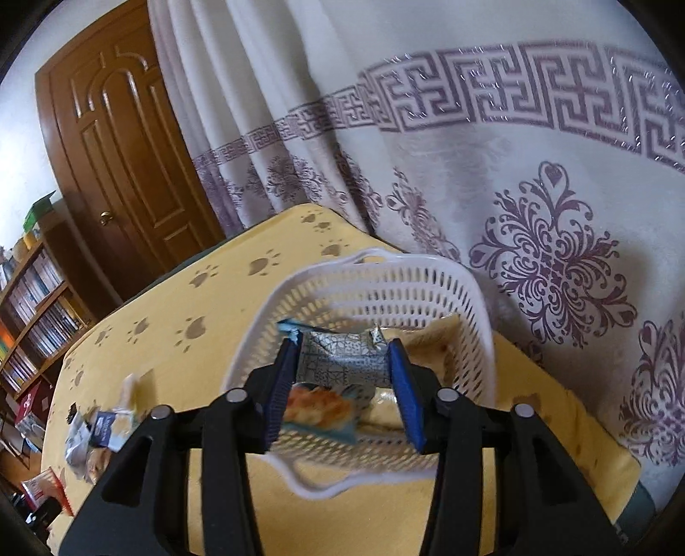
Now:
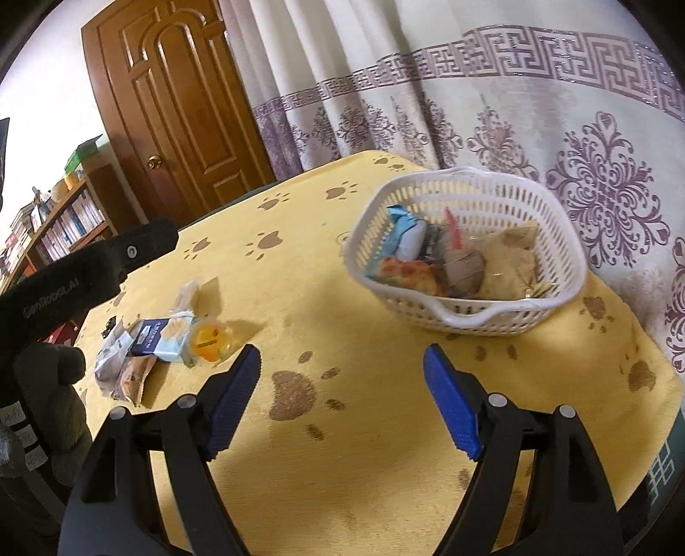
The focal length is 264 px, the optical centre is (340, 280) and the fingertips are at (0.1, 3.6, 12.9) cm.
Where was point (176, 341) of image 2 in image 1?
[123, 438]
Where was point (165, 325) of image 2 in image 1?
[113, 420]
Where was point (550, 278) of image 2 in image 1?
[463, 384]
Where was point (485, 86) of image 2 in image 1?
[389, 142]
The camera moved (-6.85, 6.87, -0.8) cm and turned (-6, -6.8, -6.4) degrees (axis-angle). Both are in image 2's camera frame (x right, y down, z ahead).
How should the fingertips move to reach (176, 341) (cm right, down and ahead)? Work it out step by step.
Match in image 1: (123, 438)
Lens distortion: too large to triangulate
Depth by eye ≈ 23.5 cm
Right of the camera ≈ -17.3 cm
Down from the camera ≈ 6.5 cm
Offset = (right, down, depth) − fingertips = (-17.3, 6.5, 23.5) − (0.1, 3.6, 12.9) = (-17.4, 2.9, 10.6) cm
If I closed now, would that point be between the fingertips? no
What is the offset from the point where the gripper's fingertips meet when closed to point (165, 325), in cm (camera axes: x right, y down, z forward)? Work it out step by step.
Match in image 1: (113, 420)
Lens distortion: too large to triangulate
Depth by eye ≈ 26.0 cm
Right of the camera ≈ -20.7 cm
Down from the camera ≈ 5.4 cm
Offset = (right, down, depth) − fingertips = (-20.7, 5.4, 26.0) − (0.1, 3.6, 12.9) = (-20.8, 1.8, 13.1) cm
If I closed now, would that point be between the fingertips? no
